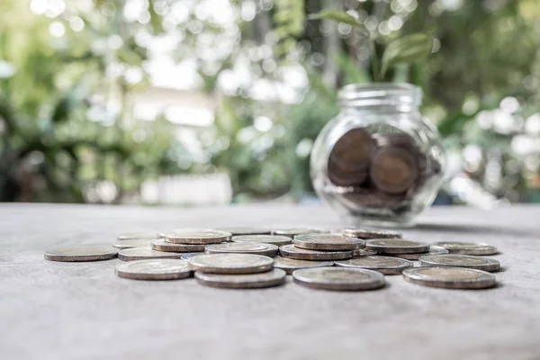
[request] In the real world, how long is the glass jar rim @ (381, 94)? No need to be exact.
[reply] 4 cm
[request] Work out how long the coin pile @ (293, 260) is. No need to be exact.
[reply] 16 cm
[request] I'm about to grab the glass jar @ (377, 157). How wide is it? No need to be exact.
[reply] 7 cm
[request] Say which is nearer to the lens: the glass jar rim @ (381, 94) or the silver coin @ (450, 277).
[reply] The silver coin
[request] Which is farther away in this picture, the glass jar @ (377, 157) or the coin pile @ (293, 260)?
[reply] The glass jar
